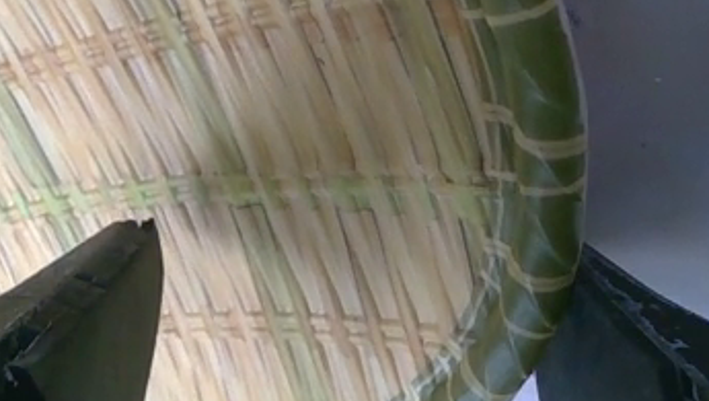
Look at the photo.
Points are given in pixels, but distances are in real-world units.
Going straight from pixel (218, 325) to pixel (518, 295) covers 6.4cm.
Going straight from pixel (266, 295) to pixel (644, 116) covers 6.9cm.
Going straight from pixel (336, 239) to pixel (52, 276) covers 4.5cm.
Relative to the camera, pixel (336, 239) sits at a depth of 14.2cm.
